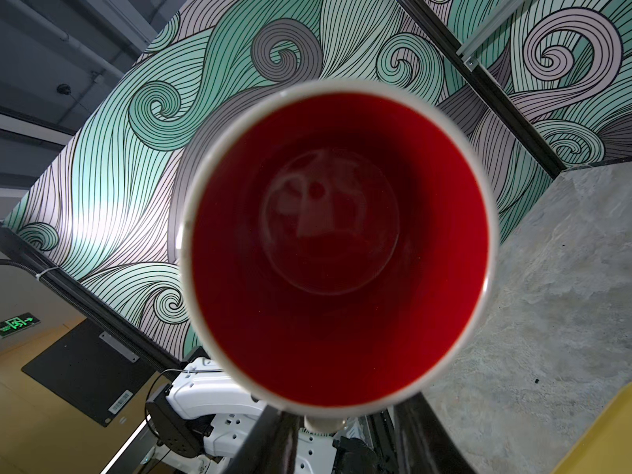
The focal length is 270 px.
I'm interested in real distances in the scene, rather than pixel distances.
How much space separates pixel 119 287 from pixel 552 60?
3.551 ft

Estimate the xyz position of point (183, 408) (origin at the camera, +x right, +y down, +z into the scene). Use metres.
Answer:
(-0.188, 0.233, 0.414)

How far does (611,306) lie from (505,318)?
165 mm

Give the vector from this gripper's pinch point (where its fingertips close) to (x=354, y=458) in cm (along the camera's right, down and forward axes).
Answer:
(4.9, 25.9, 30.3)

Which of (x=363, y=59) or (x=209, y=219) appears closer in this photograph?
(x=209, y=219)

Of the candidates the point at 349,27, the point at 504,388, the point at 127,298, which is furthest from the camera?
the point at 127,298

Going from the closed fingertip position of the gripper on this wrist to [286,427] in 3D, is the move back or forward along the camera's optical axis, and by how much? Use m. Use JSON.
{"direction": "back", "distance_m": 0.018}

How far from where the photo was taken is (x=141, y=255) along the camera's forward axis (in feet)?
2.306

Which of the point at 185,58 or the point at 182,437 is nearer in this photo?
the point at 182,437

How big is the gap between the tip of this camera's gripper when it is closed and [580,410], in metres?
0.420

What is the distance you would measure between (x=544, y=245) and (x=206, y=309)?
0.690m

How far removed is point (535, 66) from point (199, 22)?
76.6cm

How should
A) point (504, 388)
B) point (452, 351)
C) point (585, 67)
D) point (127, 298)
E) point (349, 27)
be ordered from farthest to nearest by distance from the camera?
point (127, 298) → point (349, 27) → point (585, 67) → point (504, 388) → point (452, 351)

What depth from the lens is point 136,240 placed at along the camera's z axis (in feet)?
2.296

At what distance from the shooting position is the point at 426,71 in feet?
2.146

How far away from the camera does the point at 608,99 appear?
1.505 feet

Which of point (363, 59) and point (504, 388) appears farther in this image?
point (363, 59)

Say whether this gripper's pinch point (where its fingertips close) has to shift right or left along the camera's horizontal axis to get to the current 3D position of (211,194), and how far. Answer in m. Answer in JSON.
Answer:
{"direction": "left", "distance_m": 0.036}

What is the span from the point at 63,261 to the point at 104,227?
0.119 metres

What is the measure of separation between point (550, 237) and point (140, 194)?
94.0cm

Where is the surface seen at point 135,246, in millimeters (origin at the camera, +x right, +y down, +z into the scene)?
(-430, 20, 701)

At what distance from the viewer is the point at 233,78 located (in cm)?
66.3

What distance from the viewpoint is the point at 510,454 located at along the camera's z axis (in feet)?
1.126

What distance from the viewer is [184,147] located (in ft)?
2.227

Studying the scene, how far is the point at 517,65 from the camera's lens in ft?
1.819

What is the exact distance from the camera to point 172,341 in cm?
72.2

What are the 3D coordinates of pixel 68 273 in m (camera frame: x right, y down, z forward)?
(-0.581, 0.081, 0.707)
